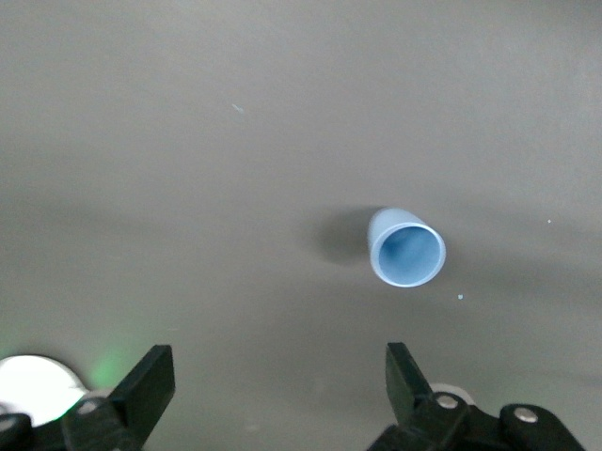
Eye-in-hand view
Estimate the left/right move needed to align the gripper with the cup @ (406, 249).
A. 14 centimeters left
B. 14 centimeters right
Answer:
B
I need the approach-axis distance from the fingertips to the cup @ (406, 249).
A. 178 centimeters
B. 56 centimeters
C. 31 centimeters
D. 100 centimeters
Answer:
C
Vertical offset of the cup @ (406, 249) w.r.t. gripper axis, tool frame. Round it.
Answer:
1 centimeter up
